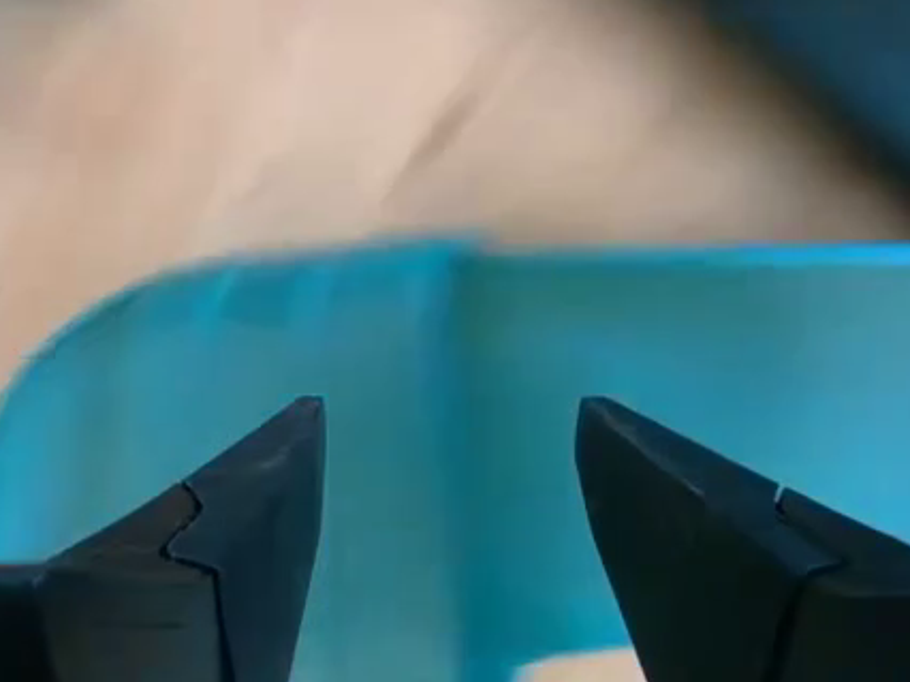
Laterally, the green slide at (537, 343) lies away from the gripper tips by 2.9 centimeters to the right.
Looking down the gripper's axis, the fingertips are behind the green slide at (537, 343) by 5.5 centimeters.
